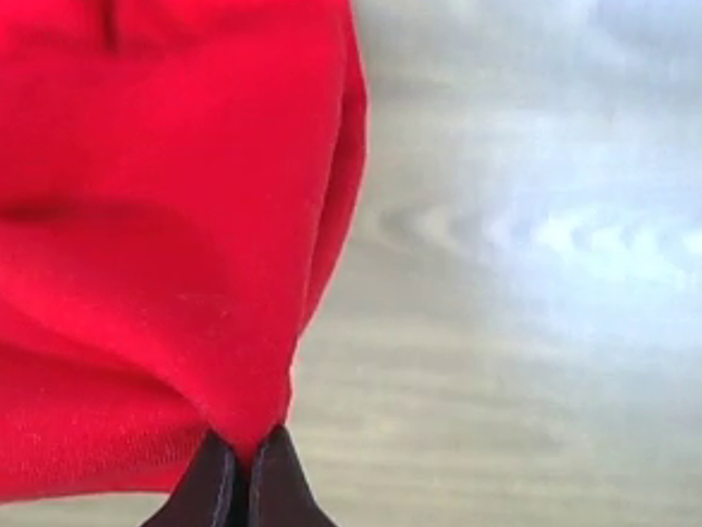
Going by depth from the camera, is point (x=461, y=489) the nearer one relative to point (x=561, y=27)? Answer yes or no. No
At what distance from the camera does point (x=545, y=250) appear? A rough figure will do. 313 millimetres
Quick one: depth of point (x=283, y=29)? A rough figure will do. 279 millimetres
